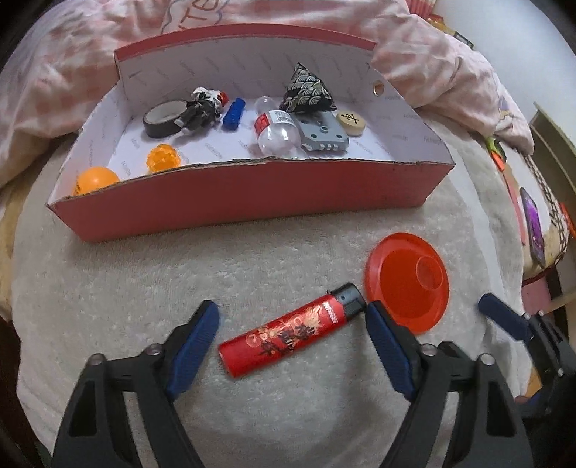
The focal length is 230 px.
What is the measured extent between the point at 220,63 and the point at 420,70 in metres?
0.237

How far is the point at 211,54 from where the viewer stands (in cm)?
16.1

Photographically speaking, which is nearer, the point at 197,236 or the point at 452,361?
the point at 452,361

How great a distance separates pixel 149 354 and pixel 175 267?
2.52 inches

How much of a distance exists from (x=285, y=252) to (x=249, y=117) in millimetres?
142

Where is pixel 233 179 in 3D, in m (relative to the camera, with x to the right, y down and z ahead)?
(-0.026, -0.027, 0.106)

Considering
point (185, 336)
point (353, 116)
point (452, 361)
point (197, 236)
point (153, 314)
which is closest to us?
point (452, 361)

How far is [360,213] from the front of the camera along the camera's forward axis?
0.157 m

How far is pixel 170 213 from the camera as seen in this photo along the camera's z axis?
0.117m

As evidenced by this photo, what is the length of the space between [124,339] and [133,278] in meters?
0.039

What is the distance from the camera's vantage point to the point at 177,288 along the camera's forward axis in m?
0.117

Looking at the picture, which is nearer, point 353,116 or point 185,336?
point 185,336

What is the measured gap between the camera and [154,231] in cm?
12.9

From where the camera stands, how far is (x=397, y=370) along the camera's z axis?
2.68 inches

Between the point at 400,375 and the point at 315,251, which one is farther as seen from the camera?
the point at 315,251

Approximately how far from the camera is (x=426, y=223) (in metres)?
0.163

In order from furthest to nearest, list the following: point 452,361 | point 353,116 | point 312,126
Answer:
point 353,116 > point 312,126 > point 452,361

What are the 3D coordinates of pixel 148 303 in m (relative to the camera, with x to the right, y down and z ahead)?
(-0.082, 0.040, 0.110)

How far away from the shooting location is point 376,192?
0.140 metres

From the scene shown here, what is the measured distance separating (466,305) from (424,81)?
268 mm

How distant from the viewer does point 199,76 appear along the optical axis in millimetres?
179

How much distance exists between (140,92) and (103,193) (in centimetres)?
16.5

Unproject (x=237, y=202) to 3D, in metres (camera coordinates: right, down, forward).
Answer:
(-0.028, -0.017, 0.123)
